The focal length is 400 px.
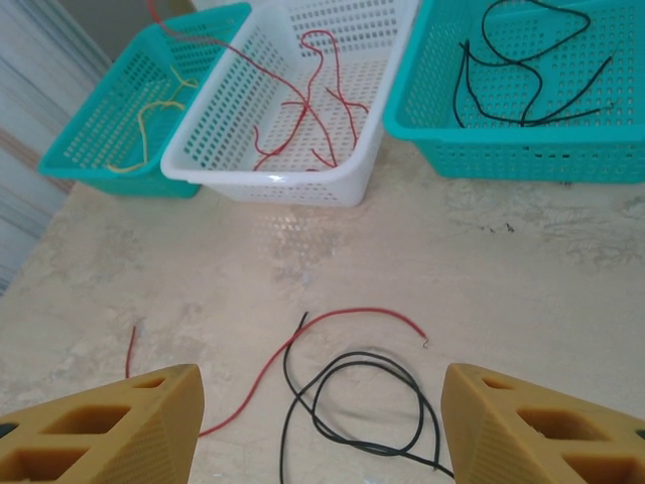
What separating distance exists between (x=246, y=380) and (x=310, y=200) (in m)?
0.208

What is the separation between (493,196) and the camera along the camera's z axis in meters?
0.411

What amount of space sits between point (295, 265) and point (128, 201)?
358 millimetres

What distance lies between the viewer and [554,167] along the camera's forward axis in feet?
1.179

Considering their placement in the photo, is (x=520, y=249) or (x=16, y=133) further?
(x=16, y=133)

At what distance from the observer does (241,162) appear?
564 mm

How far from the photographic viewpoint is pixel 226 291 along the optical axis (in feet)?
1.564

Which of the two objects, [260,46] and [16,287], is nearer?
[260,46]

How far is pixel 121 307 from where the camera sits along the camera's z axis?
1.736ft

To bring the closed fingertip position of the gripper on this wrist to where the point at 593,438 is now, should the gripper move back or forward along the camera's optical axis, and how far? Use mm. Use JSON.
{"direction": "back", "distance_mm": 30}

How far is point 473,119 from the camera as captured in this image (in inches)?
18.35

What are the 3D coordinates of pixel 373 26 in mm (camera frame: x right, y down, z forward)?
(77, -307, 569)

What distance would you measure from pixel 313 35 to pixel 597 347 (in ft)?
1.811

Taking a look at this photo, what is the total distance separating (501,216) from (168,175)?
366mm

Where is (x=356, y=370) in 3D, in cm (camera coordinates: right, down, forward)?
(3.4, 12.2, 37.1)

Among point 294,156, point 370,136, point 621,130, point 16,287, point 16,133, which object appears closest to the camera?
point 621,130

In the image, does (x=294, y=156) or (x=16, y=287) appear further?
(x=16, y=287)

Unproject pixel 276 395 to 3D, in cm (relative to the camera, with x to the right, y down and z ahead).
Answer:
(-4.2, 15.2, 38.7)

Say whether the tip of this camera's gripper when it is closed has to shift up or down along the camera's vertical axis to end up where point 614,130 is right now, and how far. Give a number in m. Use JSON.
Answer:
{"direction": "up", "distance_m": 0.112}

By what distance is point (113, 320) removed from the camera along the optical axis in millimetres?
521

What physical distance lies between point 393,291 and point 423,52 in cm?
25.8

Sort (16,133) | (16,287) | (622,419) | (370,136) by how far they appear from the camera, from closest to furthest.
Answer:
(622,419)
(370,136)
(16,287)
(16,133)

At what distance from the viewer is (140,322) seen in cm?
50.3

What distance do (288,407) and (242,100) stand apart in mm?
419

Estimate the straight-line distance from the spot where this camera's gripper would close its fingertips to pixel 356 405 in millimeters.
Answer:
286

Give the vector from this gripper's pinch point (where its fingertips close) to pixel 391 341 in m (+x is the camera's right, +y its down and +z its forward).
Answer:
(0.066, 0.062, 0.279)

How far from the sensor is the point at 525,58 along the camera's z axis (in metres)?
0.478
